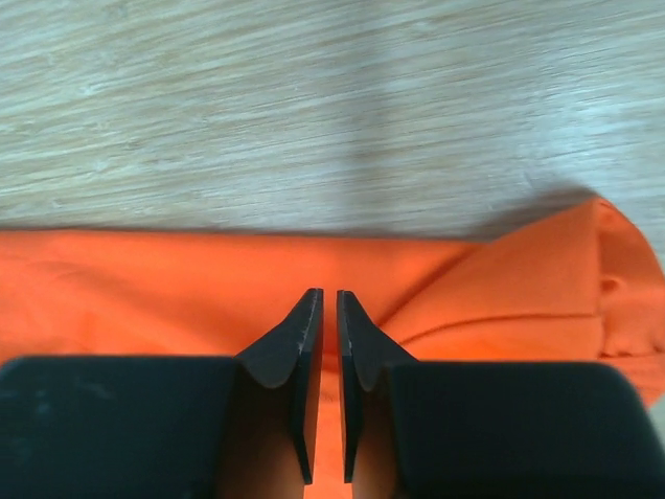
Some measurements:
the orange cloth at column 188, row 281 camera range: 8.4 inches
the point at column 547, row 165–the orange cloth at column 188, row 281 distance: 6.9 inches
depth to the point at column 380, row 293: 7.4 inches
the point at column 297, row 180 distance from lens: 7.3 inches
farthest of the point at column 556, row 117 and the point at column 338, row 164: the point at column 338, row 164
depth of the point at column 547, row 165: 6.2 inches
